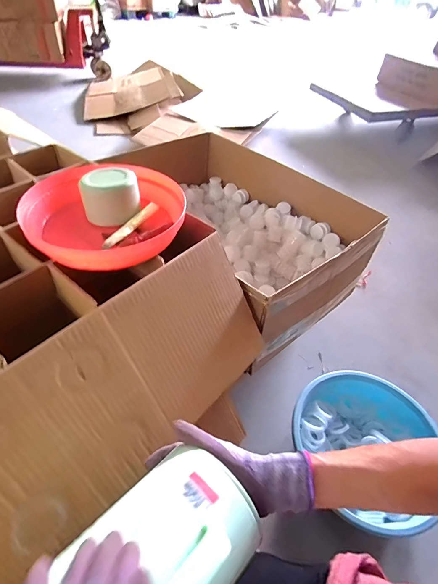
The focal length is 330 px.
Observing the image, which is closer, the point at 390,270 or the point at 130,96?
the point at 390,270

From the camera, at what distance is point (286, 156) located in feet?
8.082

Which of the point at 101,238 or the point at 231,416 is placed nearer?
the point at 101,238

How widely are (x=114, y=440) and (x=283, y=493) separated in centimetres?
20.8

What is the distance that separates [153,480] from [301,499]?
0.489ft

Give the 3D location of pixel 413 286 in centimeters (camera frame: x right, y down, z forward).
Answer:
(88.5, -2.6, 151.1)

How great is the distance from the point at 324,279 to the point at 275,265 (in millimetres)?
212

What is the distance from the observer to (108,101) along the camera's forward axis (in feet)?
8.145

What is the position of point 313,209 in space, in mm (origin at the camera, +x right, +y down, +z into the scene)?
(266, -232, 933)

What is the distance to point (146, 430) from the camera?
0.438 metres

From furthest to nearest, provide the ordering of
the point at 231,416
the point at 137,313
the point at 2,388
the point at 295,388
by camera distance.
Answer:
the point at 295,388
the point at 231,416
the point at 137,313
the point at 2,388

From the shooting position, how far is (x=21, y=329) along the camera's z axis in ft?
1.416

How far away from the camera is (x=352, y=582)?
409 mm

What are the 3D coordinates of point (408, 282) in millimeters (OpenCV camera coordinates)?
(867, -43, 1519)

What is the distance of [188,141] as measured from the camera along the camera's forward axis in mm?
1011

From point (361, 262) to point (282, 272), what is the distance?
0.189m

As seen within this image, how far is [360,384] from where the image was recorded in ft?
2.967

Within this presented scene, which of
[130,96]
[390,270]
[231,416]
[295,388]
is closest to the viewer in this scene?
[231,416]

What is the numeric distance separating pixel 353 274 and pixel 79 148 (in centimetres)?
185.2

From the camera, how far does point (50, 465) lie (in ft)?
1.174

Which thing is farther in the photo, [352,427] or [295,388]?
[295,388]

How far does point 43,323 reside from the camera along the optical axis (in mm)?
453

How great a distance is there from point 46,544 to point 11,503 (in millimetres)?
69
